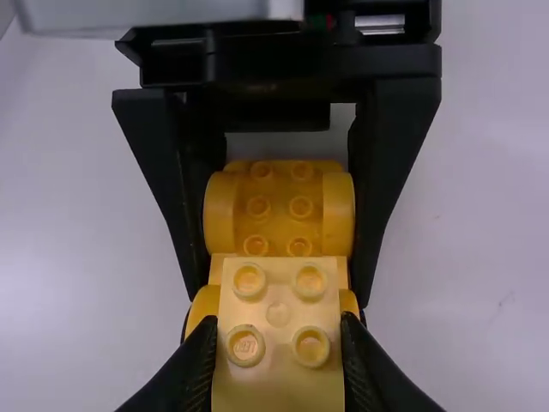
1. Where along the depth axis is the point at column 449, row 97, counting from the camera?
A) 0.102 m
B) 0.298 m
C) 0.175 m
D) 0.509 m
C
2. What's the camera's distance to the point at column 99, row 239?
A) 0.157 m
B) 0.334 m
A
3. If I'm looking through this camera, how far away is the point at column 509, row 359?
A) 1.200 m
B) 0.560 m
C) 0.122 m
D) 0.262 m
C
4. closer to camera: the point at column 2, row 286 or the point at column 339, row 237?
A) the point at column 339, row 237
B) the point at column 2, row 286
A
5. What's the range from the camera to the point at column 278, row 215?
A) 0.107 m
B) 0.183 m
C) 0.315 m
A
